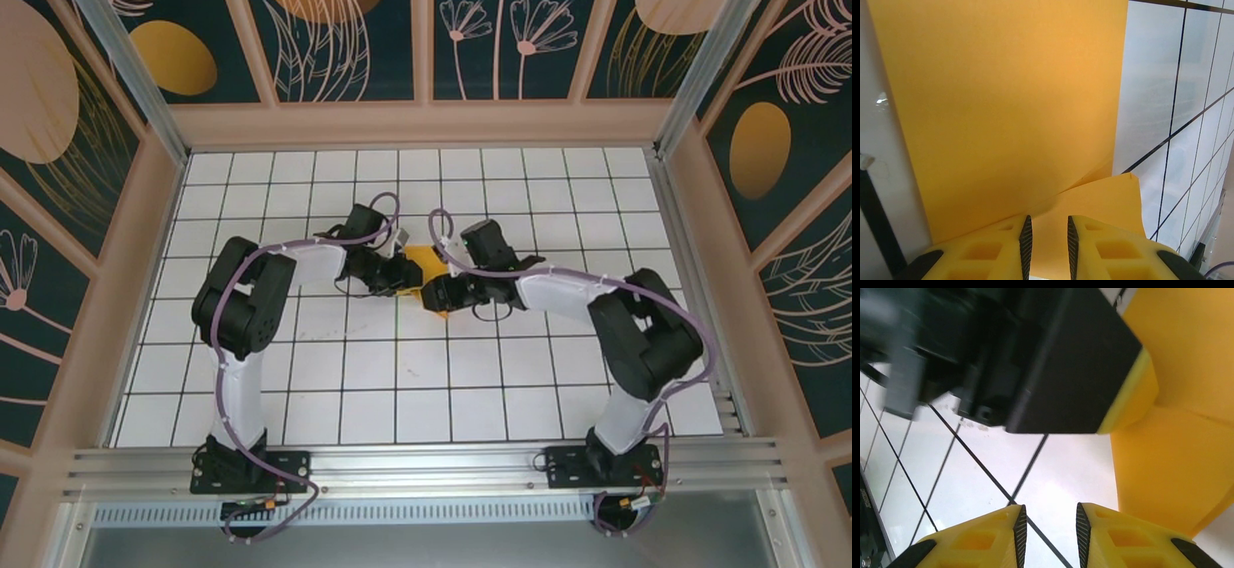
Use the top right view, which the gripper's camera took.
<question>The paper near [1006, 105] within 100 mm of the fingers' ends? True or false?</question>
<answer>True</answer>
